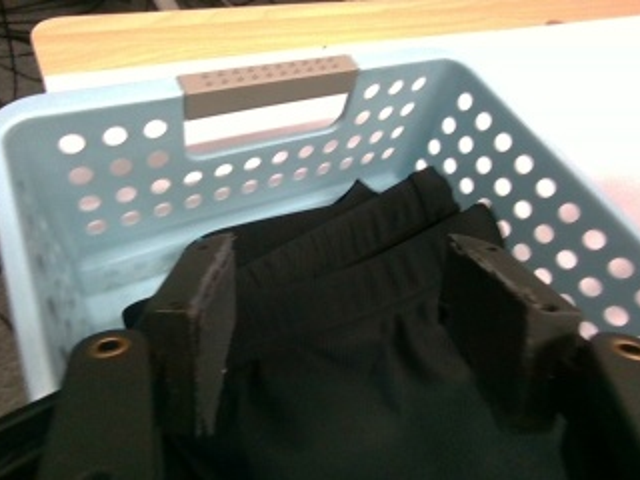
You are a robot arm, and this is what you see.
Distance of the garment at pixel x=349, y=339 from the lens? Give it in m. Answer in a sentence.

The garment at pixel x=349, y=339 appears at a camera distance of 0.190 m.

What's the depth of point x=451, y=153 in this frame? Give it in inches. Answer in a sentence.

Seen from the camera, point x=451, y=153 lies at a depth of 9.4 in.

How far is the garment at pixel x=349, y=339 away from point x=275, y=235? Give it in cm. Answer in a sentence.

A straight line from the garment at pixel x=349, y=339 to point x=275, y=235 would be 6.3 cm long.

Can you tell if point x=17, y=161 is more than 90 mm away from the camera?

yes

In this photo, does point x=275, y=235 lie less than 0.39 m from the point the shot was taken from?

yes

